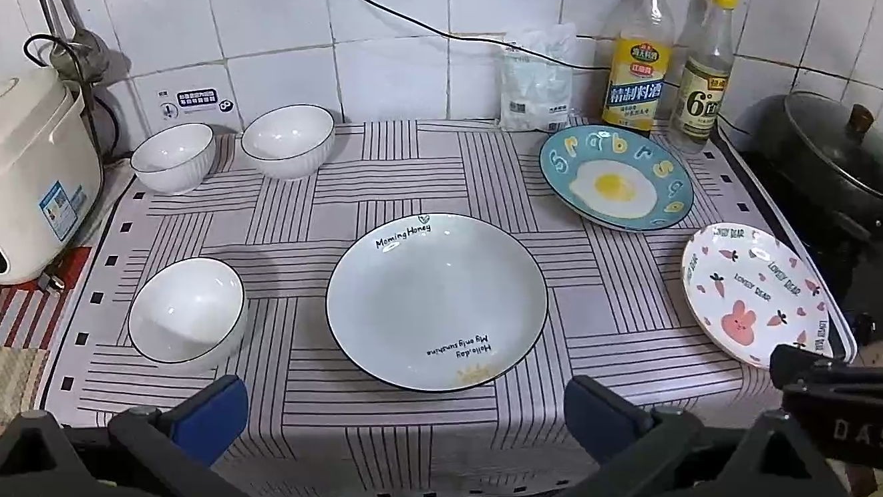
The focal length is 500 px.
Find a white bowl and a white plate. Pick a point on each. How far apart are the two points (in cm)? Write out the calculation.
White bowl: pixel (288, 141), depth: about 62.7 cm
White plate: pixel (437, 301), depth: about 47.2 cm
Offset across the image: about 26.4 cm
Depth offset = 62.7 - 47.2 = 15.5 cm
Distance = sqrt(offset across the image^2 + depth offset^2) = sqrt(26.4^2 + 15.5^2) = 30.6 cm
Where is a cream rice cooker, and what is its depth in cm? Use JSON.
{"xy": [7, 178], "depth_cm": 41.8}
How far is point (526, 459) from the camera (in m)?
0.46
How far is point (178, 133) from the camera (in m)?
0.62
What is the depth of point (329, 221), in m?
0.56
